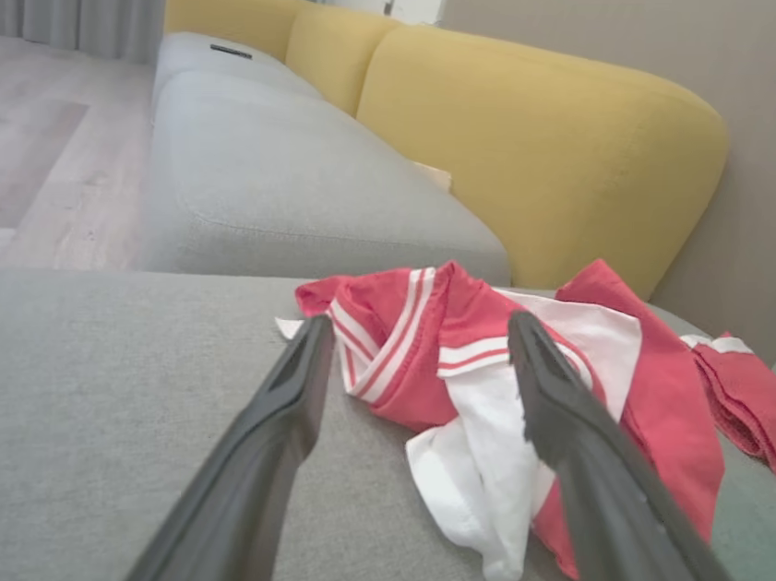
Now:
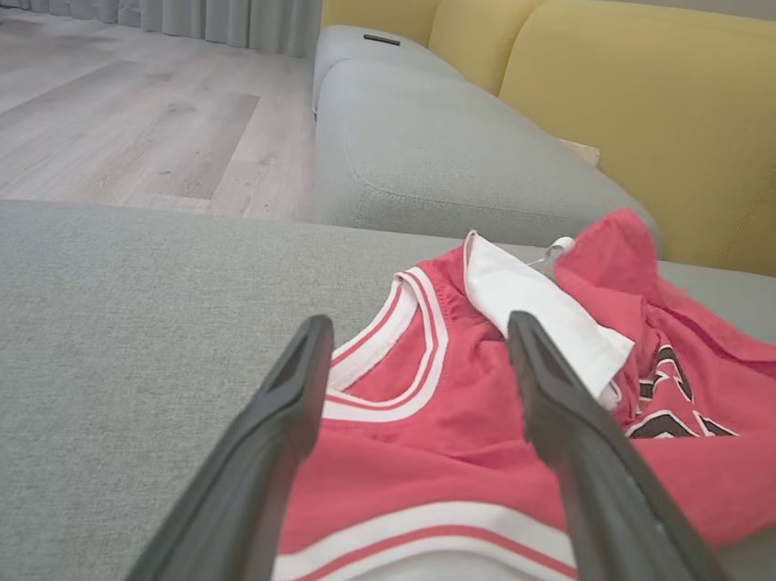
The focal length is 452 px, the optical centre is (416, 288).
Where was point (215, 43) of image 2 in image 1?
[35, 43]
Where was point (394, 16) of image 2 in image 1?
[247, 27]
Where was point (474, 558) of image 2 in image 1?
out of view
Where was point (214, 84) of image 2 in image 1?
[31, 90]
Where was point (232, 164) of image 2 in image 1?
[49, 185]
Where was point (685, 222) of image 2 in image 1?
[529, 244]
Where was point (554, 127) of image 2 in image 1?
[409, 150]
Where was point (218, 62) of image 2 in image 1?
[37, 64]
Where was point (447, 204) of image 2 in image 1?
[292, 235]
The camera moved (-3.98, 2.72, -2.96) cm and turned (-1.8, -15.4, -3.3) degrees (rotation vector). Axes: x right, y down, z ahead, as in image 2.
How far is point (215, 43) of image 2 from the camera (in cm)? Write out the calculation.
Match in image 1: (35, 43)
Lens distortion: too large to triangulate
Depth ≈ 302.8 cm
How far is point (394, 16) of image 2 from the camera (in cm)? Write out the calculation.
Match in image 1: (247, 27)
Lens distortion: small
With the camera's turn undone = (247, 27) rotated by (1.8, 15.4, 3.3) degrees = (389, 18)
Disparity in x = 389 − 394 = -5 px, too small to triangulate
Depth ≈ 252.1 cm
